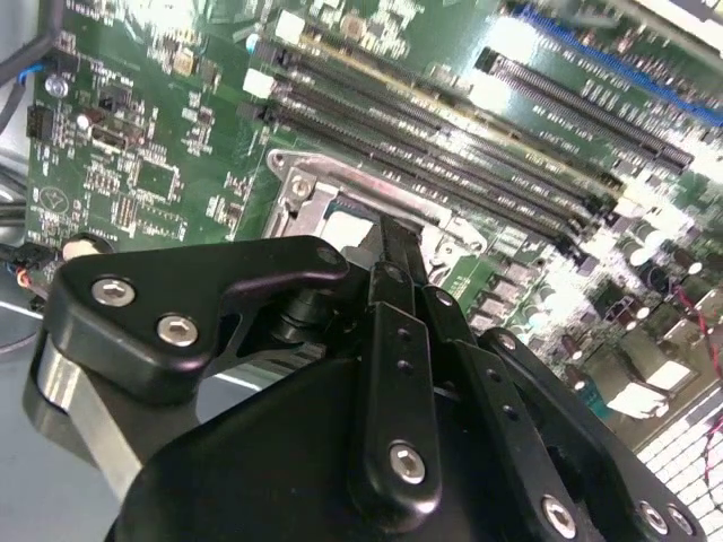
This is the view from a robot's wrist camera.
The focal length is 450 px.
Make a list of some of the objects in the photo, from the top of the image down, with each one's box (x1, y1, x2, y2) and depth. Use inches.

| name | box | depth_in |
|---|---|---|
| green motherboard | [27, 0, 723, 370] | 7.1 |
| black cable | [0, 0, 66, 87] | 5.7 |
| black expansion slot | [305, 21, 625, 194] | 6.7 |
| black expansion slot | [477, 50, 694, 174] | 6.4 |
| black RAM slot | [290, 62, 591, 212] | 7.3 |
| black expansion slot | [289, 86, 580, 230] | 7.1 |
| black expansion slot | [242, 103, 573, 246] | 7.1 |
| red wire | [16, 268, 31, 288] | 7.7 |
| red wire | [674, 287, 723, 381] | 7.5 |

